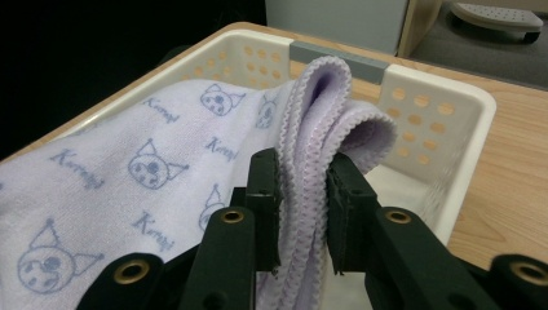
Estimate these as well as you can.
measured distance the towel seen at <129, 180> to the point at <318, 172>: 4 inches.
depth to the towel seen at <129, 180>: 5 inches.
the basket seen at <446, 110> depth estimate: 7 inches.
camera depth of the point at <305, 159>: 4 inches.
